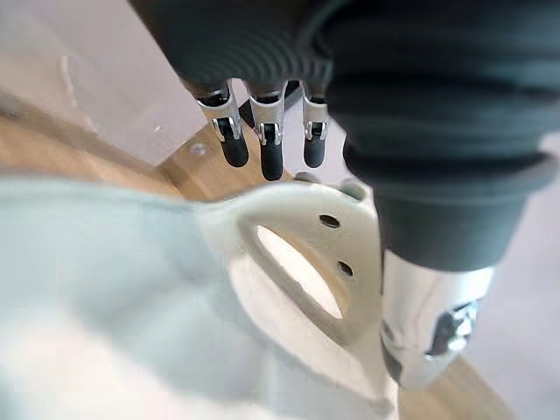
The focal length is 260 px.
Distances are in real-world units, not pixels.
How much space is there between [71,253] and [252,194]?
8.4 cm

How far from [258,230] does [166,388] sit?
10.0 centimetres

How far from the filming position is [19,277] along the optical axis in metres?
0.061

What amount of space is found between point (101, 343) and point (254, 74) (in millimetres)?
83

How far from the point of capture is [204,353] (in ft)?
0.334

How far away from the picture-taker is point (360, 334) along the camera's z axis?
15.3cm

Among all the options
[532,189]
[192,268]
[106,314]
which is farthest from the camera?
[192,268]

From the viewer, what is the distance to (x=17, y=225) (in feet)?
0.221

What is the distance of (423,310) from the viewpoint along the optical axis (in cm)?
6.5

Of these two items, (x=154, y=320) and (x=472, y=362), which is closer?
(x=154, y=320)

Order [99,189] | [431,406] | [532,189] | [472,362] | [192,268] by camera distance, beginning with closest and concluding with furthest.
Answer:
[532,189] → [99,189] → [192,268] → [431,406] → [472,362]

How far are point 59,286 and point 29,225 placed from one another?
0.061 feet

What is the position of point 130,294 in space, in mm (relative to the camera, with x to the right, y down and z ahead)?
(-50, 25, 84)

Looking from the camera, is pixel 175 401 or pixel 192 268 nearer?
pixel 175 401

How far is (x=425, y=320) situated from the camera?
6.6 cm

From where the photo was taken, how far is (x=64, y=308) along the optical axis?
0.065 meters

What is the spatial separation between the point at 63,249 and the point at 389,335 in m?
0.095

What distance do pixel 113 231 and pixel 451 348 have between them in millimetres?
107

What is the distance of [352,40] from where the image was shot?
4.9 cm

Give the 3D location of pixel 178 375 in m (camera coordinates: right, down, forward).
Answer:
(-0.034, 0.050, 0.083)

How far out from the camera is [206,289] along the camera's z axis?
129mm

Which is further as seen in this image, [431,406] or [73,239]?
[431,406]

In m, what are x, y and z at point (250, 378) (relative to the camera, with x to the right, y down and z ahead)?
(-0.015, 0.068, 0.111)
